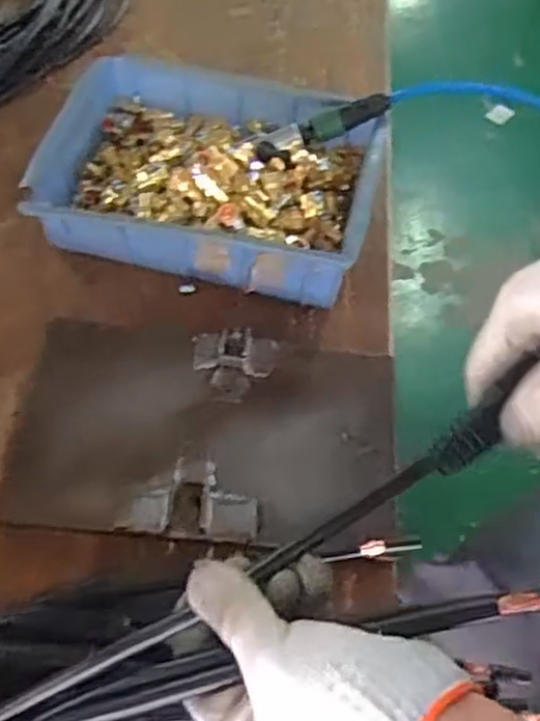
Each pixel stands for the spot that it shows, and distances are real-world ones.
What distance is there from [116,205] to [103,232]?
5.5 centimetres

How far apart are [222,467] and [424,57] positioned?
187.5cm

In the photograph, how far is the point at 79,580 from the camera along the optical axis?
54.4 centimetres

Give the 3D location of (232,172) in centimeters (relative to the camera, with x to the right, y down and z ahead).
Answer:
(-3.3, -16.7, 65.6)

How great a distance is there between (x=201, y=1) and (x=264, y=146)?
34.0cm

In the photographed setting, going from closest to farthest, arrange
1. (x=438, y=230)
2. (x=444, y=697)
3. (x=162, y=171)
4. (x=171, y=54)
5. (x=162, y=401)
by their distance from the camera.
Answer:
(x=444, y=697)
(x=162, y=401)
(x=162, y=171)
(x=171, y=54)
(x=438, y=230)

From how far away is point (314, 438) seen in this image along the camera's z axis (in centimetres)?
60.5

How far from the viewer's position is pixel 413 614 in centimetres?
37.8

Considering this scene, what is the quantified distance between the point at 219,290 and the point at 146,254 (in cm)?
7.5

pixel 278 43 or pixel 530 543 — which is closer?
pixel 530 543

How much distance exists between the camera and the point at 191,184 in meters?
0.644

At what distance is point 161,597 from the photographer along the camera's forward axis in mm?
542

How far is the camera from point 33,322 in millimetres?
669

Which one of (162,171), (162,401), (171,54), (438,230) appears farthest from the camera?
(438,230)

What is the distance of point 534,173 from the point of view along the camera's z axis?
6.027 feet

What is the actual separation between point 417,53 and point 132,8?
1.446 m

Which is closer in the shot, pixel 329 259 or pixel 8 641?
pixel 8 641

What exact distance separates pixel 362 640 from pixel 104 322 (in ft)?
1.327

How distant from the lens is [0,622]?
1.649 feet

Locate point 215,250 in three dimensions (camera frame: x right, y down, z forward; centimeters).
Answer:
(-4.8, -9.5, 64.4)

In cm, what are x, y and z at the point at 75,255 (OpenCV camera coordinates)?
(-18.8, -10.1, 70.7)

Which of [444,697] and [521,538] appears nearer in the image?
[444,697]

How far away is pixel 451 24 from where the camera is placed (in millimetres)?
2239
